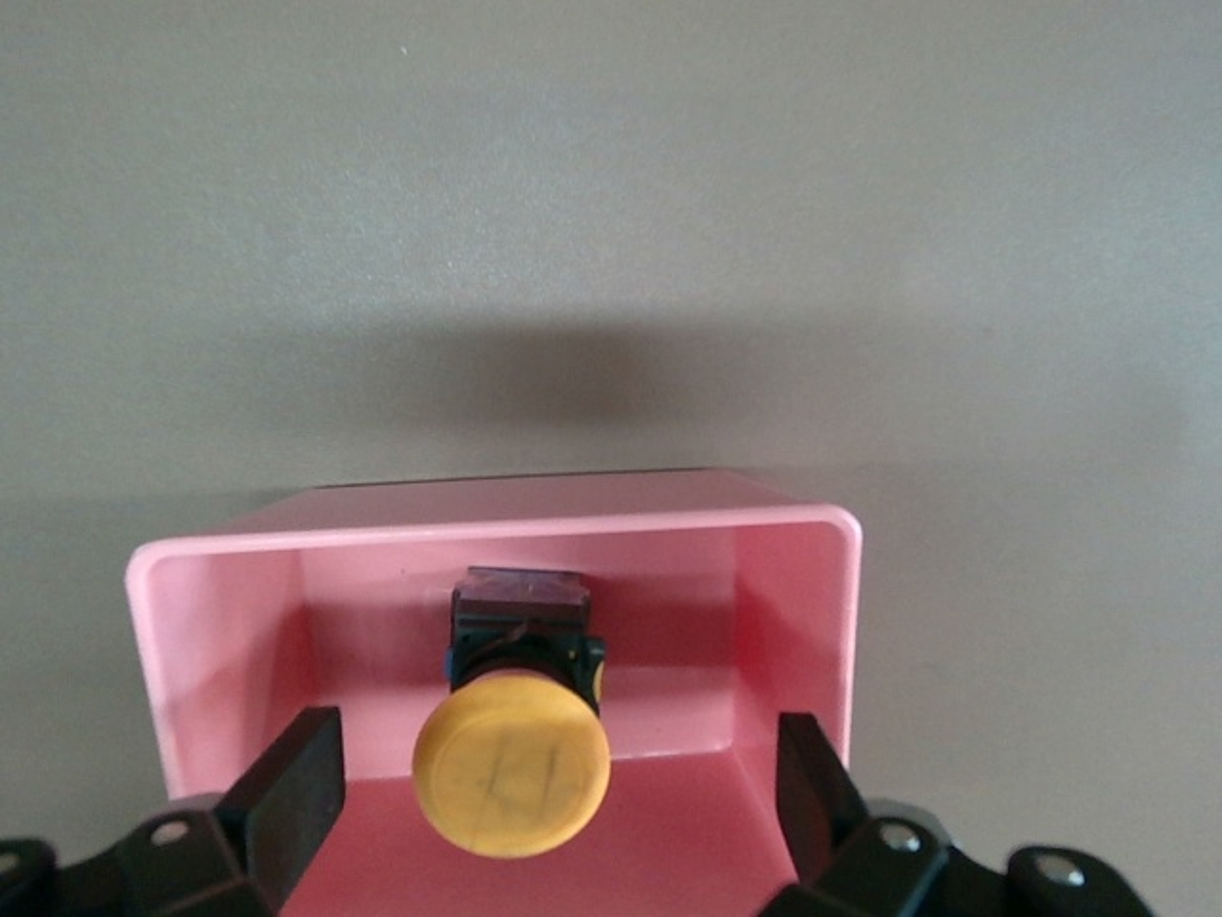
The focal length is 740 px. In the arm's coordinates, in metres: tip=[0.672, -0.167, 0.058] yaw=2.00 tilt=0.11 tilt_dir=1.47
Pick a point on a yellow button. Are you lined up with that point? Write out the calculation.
Yellow button: pixel (512, 767)
Where the gripper would land: (567, 730)
Offset right in the picture ≈ -0.011 m
Offset up in the picture ≈ 0.005 m, ignoring height (the point only appears below the landing spot because of the viewpoint)
Picture right, in the arm's axes = (cos(yaw), sin(yaw)) = (cos(2.00), sin(2.00)) = (-0.416, 0.909)
Picture up, in the arm's axes = (-sin(yaw), cos(yaw)) = (-0.909, -0.416)
Move = offset right · picture right + offset up · picture up = -0.011 · (-0.416, 0.909) + 0.005 · (-0.909, -0.416) = (0.000, -0.012) m
Target = tip + move = (0.672, -0.167) + (0.000, -0.012) = (0.672, -0.179) m
Distance to move = √(0.000² + (-0.012)²) = 0.012 m
Lined up (within 0.02 m)? 0.012 < 0.02, so yes
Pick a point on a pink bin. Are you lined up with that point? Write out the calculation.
Pink bin: pixel (802, 612)
Where the gripper would land: (567, 730)
Offset right in the picture ≈ 0.058 m
Offset up in the picture ≈ 0.019 m
Picture right, in the arm's axes = (cos(yaw), sin(yaw)) = (cos(2.00), sin(2.00)) = (-0.416, 0.909)
Picture up, in the arm's axes = (-sin(yaw), cos(yaw)) = (-0.909, -0.416)
Move = offset right · picture right + offset up · picture up = 0.058 · (-0.416, 0.909) + 0.019 · (-0.909, -0.416) = (-0.041, 0.045) m
Target = tip + move = (0.672, -0.167) + (-0.041, 0.045) = (0.631, -0.122) m
Distance to move = √((-0.041)² + 0.045²) = 0.061 m
Lined up (within 0.02 m)? 0.061 ≥ 0.02, so no
